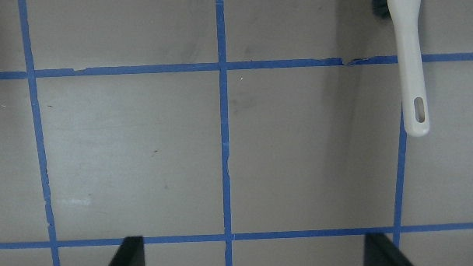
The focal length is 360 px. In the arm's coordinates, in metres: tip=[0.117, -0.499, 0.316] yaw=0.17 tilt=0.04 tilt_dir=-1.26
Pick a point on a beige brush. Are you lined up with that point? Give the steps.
Beige brush: at (407, 10)
Spot straight below the gripper: (234, 125)
Offset right in the picture: about 0.191 m
Offset up in the picture: about 0.137 m
Picture right, in the arm's axes = (cos(yaw), sin(yaw)) = (cos(0.17), sin(0.17)) = (0.986, 0.169)
Picture up, in the arm's axes = (-sin(yaw), cos(yaw)) = (-0.169, 0.986)
Move = offset right * picture right + offset up * picture up = 0.191 * (0.986, 0.169) + 0.137 * (-0.169, 0.986) = (0.165, 0.167) m
Goal = tip + move = (0.117, -0.499) + (0.165, 0.167) = (0.282, -0.332) m
Distance to move = sqrt(0.165^2 + 0.167^2) = 0.235 m
Lined up (within 0.02 m)? 0.235 >= 0.02, so no
